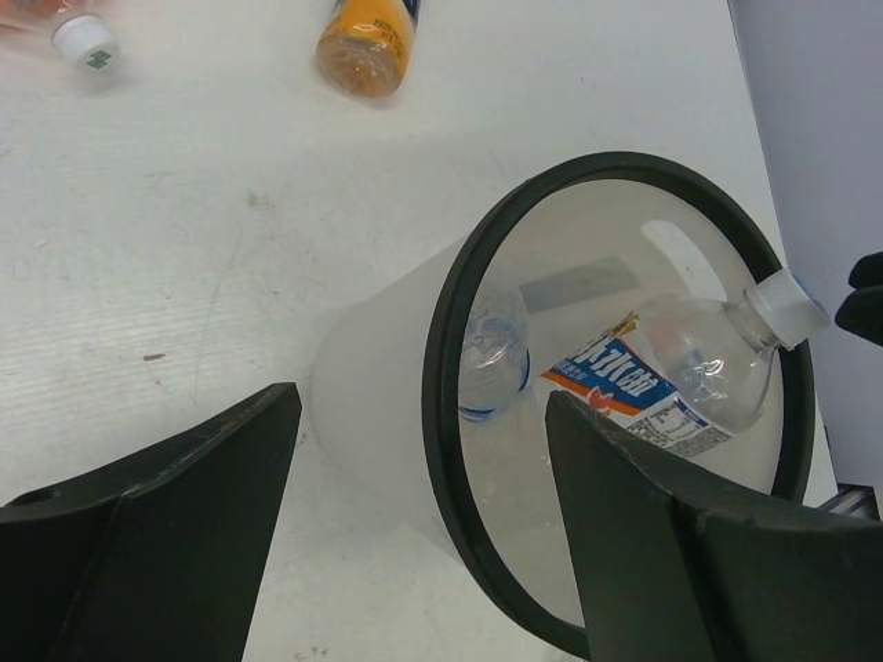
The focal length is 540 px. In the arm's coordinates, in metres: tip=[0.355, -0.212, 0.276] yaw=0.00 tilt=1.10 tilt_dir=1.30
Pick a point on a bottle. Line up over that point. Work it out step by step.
Bottle: pixel (363, 51)
Spot straight below the gripper: (262, 408)
Offset right in the picture ≈ 0.044 m
Offset up in the picture ≈ 0.249 m
Picture right, in the arm's axes = (cos(yaw), sin(yaw)) = (cos(0.00), sin(0.00)) = (1.000, 0.000)
Picture up, in the arm's axes = (-sin(yaw), cos(yaw)) = (0.000, 1.000)
Move = offset right × picture right + offset up × picture up = 0.044 × (1.000, 0.000) + 0.249 × (0.000, 1.000) = (0.044, 0.249) m
New position = tip + move = (0.355, -0.212) + (0.044, 0.249) = (0.399, 0.037) m
Length of the move = √(0.044² + 0.249²) = 0.253 m
Lined up before moving (within 0.02 m)? 0.253 ≥ 0.02, so no
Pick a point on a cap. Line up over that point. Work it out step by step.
Cap: pixel (780, 299)
Spot straight below the gripper: (262, 408)
Offset right in the picture ≈ 0.162 m
Offset up in the picture ≈ 0.044 m
Picture right, in the arm's axes = (cos(yaw), sin(yaw)) = (cos(0.00), sin(0.00)) = (1.000, 0.000)
Picture up, in the arm's axes = (-sin(yaw), cos(yaw)) = (0.000, 1.000)
Move = offset right × picture right + offset up × picture up = 0.162 × (1.000, 0.000) + 0.044 × (0.000, 1.000) = (0.162, 0.044) m
New position = tip + move = (0.355, -0.212) + (0.162, 0.044) = (0.517, -0.168) m
Length of the move = √(0.162² + 0.044²) = 0.168 m
Lined up before moving (within 0.02 m)? 0.168 ≥ 0.02, so no
